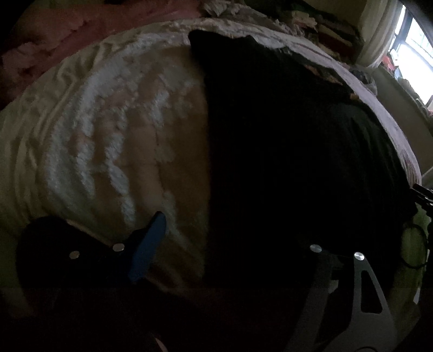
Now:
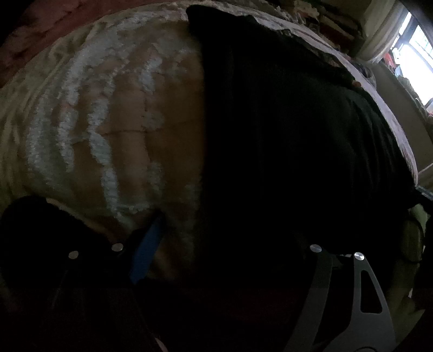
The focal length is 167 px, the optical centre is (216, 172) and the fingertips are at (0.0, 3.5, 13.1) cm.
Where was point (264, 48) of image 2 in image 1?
[263, 73]
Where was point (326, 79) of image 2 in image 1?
[324, 98]
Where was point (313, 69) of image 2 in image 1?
[311, 91]
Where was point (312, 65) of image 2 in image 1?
[311, 84]
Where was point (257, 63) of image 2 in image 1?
[256, 93]
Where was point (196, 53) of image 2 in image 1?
[200, 85]
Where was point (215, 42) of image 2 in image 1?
[216, 72]
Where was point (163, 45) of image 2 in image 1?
[169, 76]
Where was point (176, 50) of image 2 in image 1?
[181, 82]
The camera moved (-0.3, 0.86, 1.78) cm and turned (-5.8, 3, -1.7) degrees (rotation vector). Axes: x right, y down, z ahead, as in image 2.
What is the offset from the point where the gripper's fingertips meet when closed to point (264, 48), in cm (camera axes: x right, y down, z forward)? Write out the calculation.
Match in image 1: (263, 73)
Lens distortion: too large to triangulate
Depth by eye: about 17.0 cm
Right of the camera: about 6.4 cm
Down from the camera: about -16.5 cm
Offset = (right, down, depth) - fingertips = (6.4, -16.5, 17.0) - (0.0, 3.5, 13.1) = (6.4, -20.0, 3.9) cm
Between the fingers? no
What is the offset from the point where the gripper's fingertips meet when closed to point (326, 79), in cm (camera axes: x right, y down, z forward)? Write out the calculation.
Match in image 1: (324, 98)
Lens distortion: too large to triangulate
Depth by eye: about 17.8 cm
Right of the camera: about 16.3 cm
Down from the camera: about -13.8 cm
Offset = (right, down, depth) - fingertips = (16.3, -13.8, 17.8) - (0.0, 3.5, 13.1) = (16.3, -17.3, 4.7) cm
Between the fingers? no
